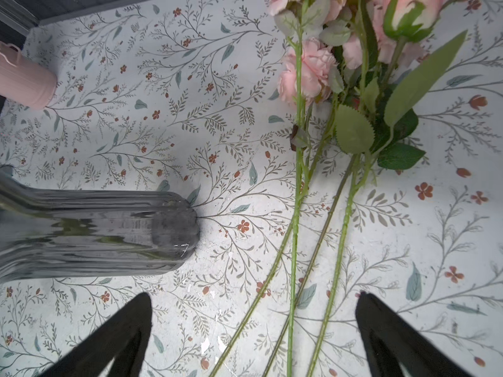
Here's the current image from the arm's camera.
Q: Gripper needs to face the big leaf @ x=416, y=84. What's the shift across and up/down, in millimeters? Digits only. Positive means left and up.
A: -119, 80
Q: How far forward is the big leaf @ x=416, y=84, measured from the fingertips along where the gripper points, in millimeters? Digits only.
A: 114
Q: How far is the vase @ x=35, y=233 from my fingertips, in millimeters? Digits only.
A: 167
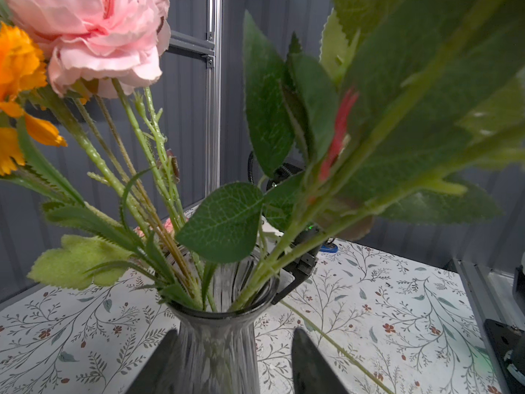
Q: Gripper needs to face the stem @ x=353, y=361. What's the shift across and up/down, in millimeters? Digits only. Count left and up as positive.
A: -175, -272
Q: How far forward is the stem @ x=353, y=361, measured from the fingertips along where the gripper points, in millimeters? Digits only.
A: 161
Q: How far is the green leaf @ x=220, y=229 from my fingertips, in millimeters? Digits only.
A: 40
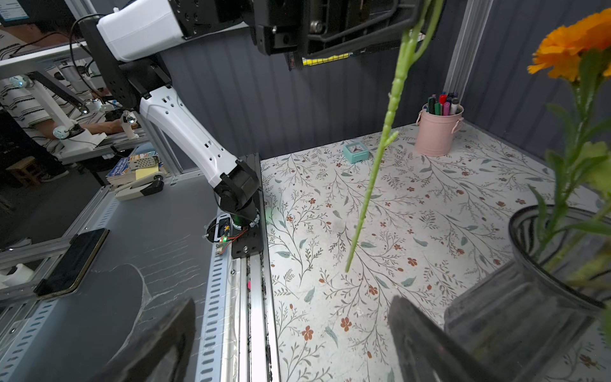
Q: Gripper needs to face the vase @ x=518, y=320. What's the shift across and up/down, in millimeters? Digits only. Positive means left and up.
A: -229, -126
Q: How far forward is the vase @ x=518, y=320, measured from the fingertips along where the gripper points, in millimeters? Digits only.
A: 80
